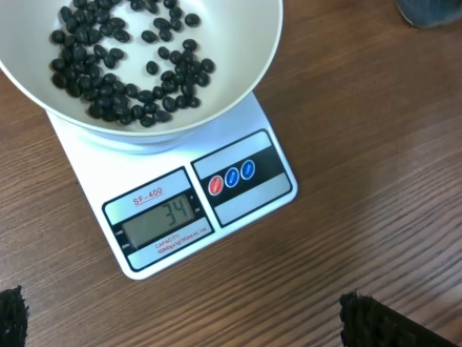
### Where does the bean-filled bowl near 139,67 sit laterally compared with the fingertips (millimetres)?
Left by 38 mm

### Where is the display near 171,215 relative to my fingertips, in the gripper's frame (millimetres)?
Left by 15 mm, down by 56 mm, forward by 149 mm

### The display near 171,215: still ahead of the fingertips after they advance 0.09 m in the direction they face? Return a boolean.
True

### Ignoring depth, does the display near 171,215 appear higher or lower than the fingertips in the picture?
Higher

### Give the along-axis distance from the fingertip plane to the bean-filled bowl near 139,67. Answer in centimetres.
Around 18.9 cm

